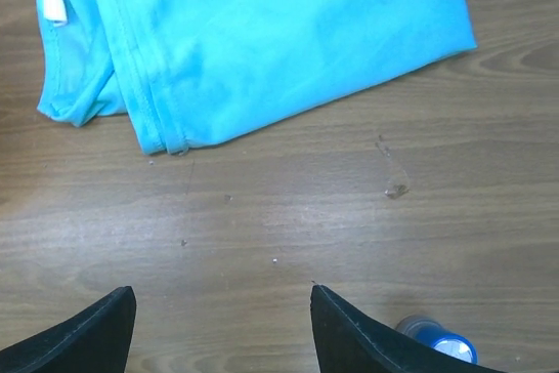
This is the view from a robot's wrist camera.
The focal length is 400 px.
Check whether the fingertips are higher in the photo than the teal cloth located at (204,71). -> Nope
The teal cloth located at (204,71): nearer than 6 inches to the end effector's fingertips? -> Nope
